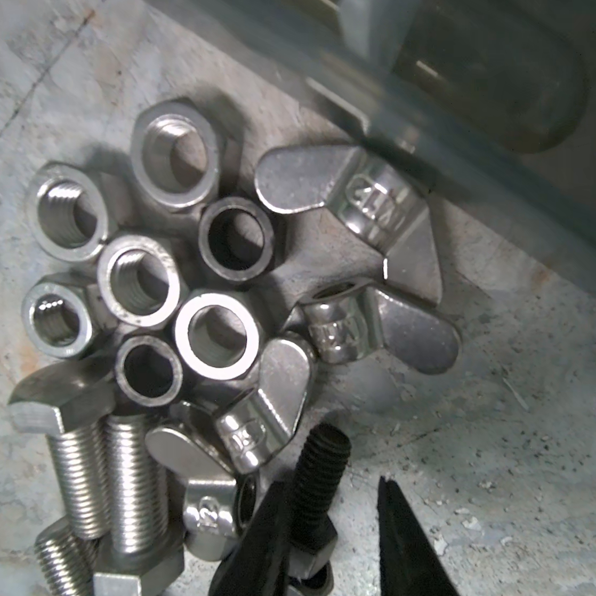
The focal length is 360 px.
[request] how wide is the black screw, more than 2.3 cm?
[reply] no
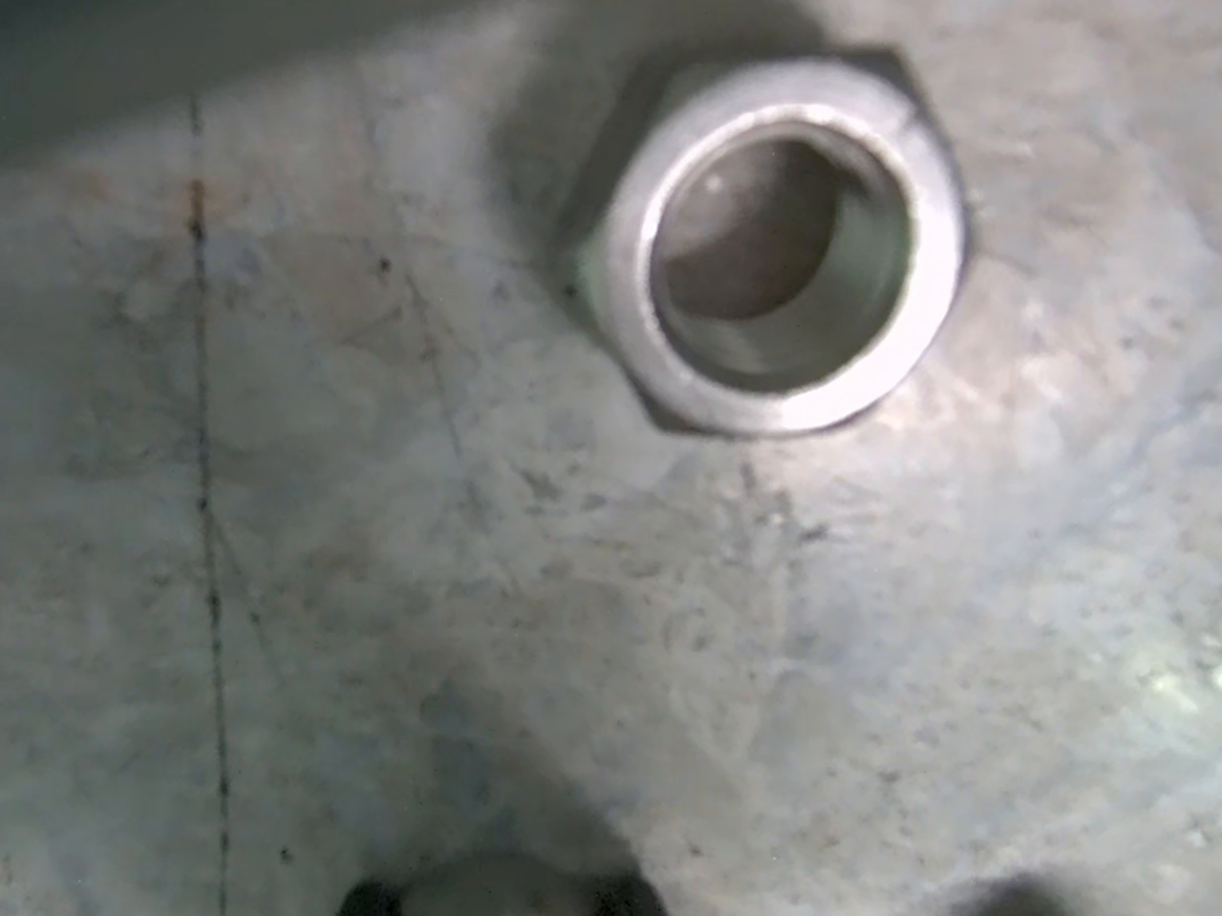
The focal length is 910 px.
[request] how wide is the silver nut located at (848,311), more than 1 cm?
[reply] yes
